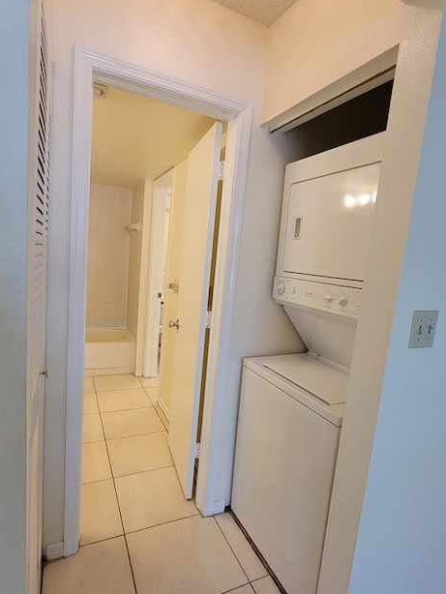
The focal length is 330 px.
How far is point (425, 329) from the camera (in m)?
0.981
